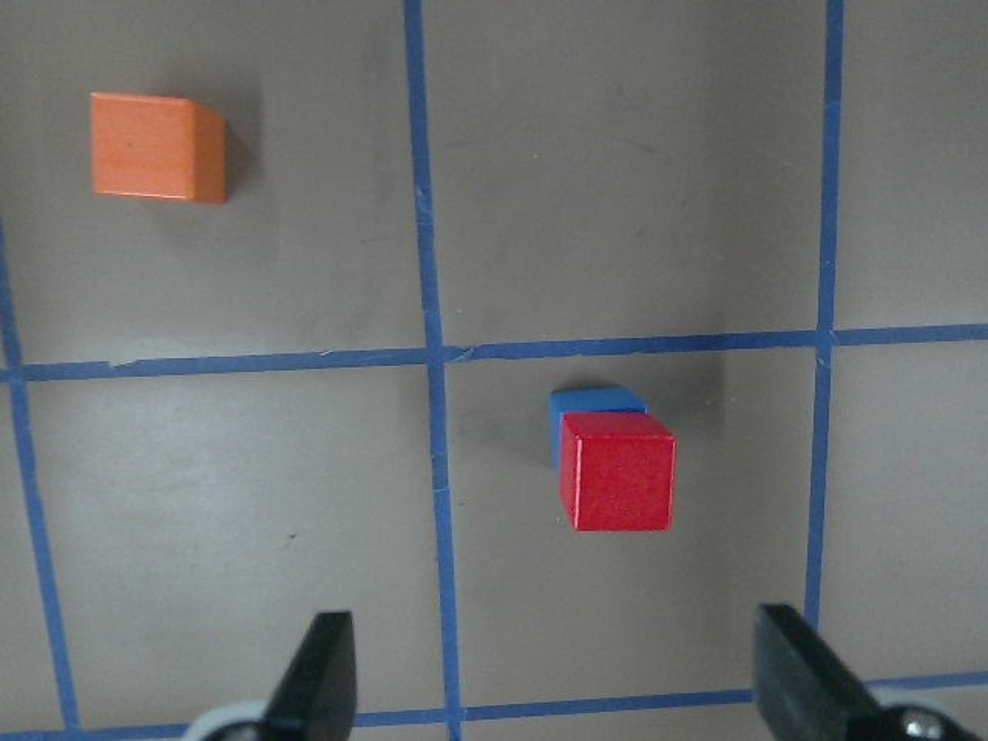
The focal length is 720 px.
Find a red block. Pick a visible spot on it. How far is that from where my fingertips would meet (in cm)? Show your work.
Where the fingertips would meet: pixel (549, 629), depth ≈ 16.0 cm
Red block: pixel (619, 454), depth ≈ 34.1 cm
Forward = object depth − fingertip depth = 34.1 − 16.0 = 18.1 cm
Right of the fingertips ≈ 4.6 cm
Down from the fingertips ≈ -1.8 cm
Distance = √(forward² + right² + down²) = √(18.1² + 4.6² + (-1.8)²) = 18.8 cm
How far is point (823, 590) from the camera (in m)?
0.47
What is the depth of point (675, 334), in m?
0.43
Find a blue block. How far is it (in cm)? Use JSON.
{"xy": [592, 400], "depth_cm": 41.1}
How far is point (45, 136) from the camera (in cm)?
39.6
